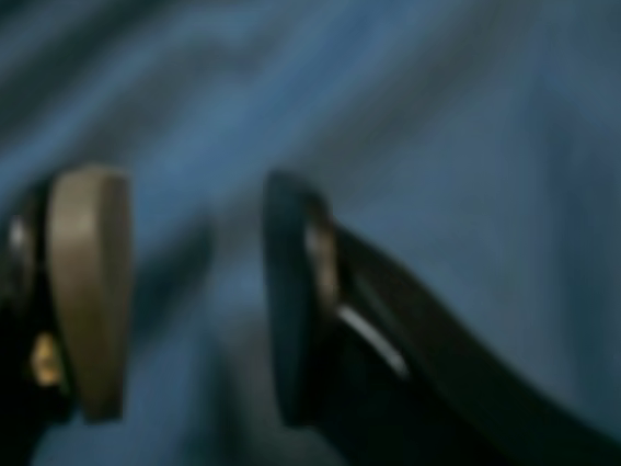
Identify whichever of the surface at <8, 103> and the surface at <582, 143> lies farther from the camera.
the surface at <582, 143>
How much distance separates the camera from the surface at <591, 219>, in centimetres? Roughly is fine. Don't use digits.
twenty-one centimetres
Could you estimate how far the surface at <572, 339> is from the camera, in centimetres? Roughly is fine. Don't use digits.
twenty centimetres
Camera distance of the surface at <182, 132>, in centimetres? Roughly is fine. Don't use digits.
nineteen centimetres
